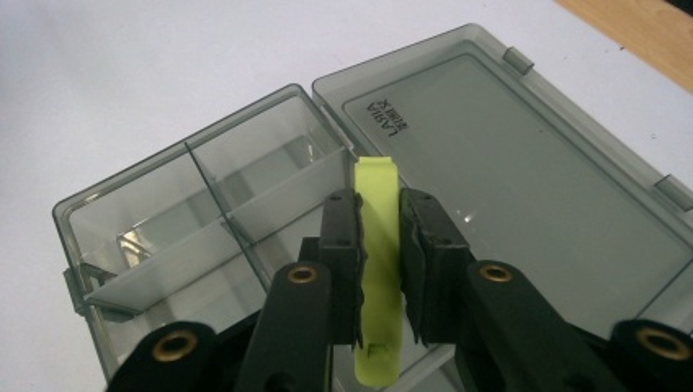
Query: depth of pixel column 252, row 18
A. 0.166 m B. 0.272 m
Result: B
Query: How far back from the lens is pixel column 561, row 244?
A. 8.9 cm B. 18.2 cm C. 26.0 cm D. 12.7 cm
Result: B
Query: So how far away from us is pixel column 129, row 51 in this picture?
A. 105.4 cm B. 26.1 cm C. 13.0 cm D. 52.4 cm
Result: B
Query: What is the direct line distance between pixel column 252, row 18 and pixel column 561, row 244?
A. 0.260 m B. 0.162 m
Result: A
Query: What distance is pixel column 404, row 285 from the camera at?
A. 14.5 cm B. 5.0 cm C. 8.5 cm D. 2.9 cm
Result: C
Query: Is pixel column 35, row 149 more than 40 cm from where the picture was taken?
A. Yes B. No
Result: B
